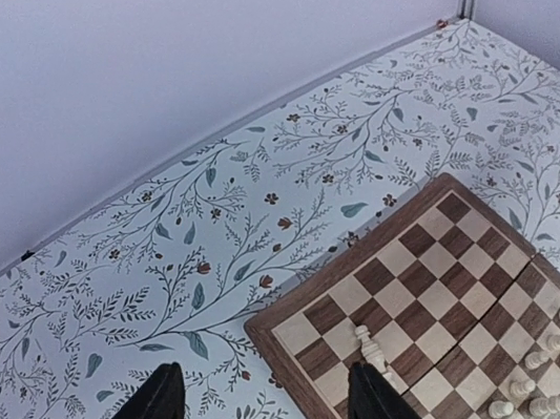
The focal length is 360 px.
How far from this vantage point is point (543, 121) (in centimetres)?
44.7

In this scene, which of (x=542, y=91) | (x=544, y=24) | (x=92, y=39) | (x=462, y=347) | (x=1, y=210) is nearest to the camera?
(x=462, y=347)

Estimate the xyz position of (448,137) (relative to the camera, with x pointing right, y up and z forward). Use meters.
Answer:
(0.233, 0.099, 0.453)

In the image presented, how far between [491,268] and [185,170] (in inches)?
15.72

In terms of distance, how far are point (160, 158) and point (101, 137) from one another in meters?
0.100

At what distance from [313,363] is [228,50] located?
402 millimetres

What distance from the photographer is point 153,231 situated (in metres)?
0.432

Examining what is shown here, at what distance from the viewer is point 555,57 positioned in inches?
21.05

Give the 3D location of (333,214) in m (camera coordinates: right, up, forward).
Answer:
(0.062, -0.006, 0.411)

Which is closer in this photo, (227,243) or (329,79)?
(227,243)

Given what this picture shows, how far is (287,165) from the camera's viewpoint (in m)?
0.462

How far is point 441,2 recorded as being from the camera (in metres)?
0.623

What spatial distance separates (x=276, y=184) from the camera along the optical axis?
44.7cm

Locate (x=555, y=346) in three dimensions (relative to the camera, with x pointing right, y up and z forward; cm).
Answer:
(26.1, -13.0, 25.4)

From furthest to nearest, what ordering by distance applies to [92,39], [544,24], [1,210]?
[544,24]
[1,210]
[92,39]

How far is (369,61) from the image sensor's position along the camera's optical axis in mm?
572

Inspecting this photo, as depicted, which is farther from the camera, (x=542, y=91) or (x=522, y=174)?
(x=542, y=91)

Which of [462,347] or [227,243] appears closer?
[462,347]

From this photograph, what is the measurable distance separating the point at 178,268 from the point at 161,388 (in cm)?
33.2

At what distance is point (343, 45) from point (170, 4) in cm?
31.3

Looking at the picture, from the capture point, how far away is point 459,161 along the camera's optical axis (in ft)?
1.404

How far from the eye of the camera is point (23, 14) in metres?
0.272

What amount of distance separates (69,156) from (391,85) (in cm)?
48.8
